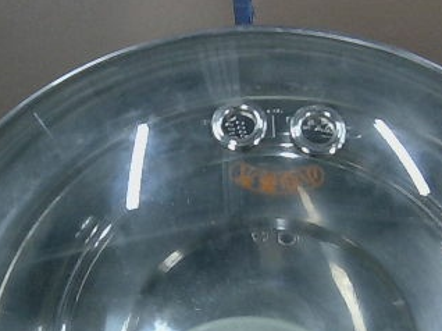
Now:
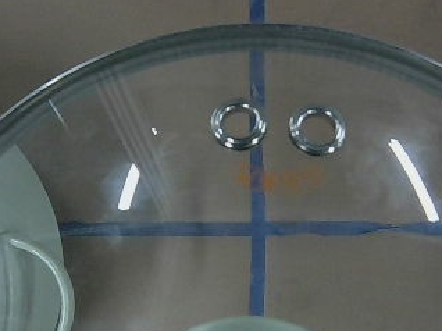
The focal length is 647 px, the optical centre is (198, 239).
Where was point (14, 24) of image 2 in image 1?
[393, 13]
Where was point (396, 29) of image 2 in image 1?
out of view
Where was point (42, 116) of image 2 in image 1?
moved
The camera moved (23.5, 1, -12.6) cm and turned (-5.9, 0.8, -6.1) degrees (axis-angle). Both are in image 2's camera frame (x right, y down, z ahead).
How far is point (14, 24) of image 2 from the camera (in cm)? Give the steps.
In image 1: (393, 13)
Lens distortion: small
With the camera's turn undone = (393, 13) rotated by (5.9, -0.8, 6.1) degrees = (418, -41)
Shift in x = 418 - 14 = 404 px
Pixels from centre = 418 - 198 = 220 px
Depth = (focal length * move right - pixels from centre * move ahead) / shift = (647 * 23.5 - 220 * (-12.6)) / 404 = (15204.5 - (-2772)) / 404 = 17976.5 / 404 = 44.5 cm
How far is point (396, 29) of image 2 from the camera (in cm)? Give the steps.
In image 1: out of view, so can't triangulate
Estimated depth ~ 42.3 cm
